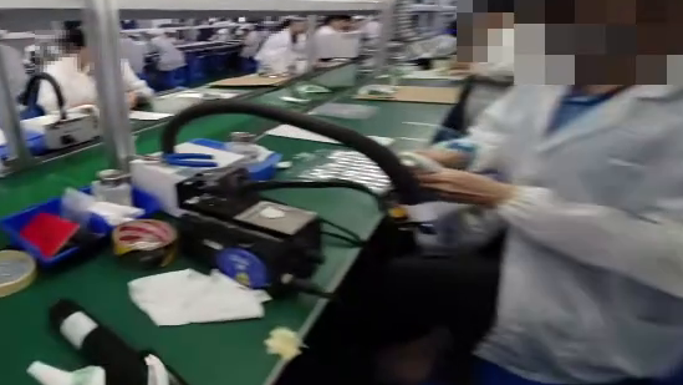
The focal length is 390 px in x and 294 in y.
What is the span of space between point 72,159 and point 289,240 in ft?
2.634

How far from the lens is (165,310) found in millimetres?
429

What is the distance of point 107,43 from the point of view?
0.483 m

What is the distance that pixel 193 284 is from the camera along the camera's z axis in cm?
48.1

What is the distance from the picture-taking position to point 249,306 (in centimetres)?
46.9

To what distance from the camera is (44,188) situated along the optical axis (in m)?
0.750

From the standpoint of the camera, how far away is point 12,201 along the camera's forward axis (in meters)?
0.654

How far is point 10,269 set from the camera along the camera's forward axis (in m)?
0.398

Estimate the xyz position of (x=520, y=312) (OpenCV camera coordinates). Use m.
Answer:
(0.239, 0.236, 0.895)

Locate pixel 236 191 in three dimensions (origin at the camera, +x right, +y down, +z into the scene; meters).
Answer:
(-0.110, 0.004, 0.493)

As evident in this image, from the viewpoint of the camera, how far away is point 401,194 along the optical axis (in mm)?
607

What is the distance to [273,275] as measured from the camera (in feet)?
1.615

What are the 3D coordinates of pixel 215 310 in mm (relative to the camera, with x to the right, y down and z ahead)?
(-124, 172, 449)
